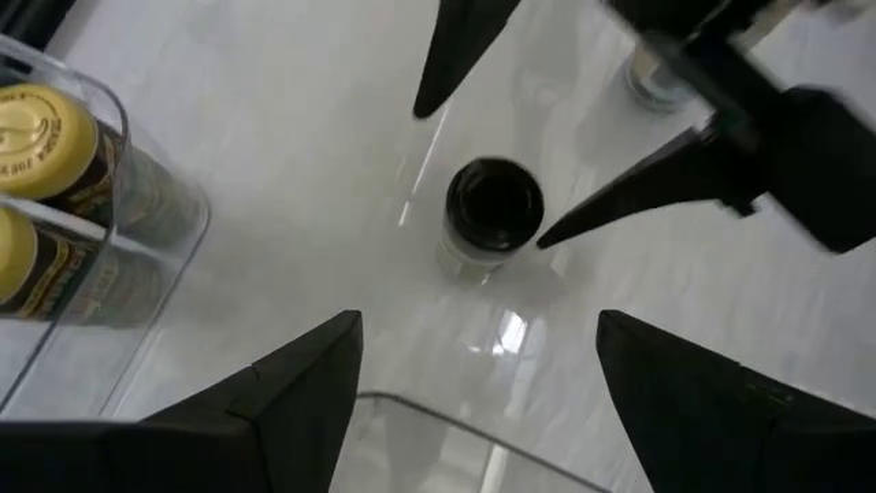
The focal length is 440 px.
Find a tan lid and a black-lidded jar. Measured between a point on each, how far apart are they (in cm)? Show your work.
Tan lid: at (47, 125), depth ~ 18.4 cm
Black-lidded jar: at (494, 206), depth ~ 19.8 cm
Offset in the image plane ~ 19.2 cm
Depth offset = 19.8 - 18.4 = 1.4 cm
Distance = sqrt(offset in the image plane**2 + depth offset**2) = sqrt(19.2**2 + 1.4**2) = 19.3 cm
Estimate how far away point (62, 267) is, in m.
0.196
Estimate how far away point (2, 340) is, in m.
0.272
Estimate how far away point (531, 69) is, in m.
0.332
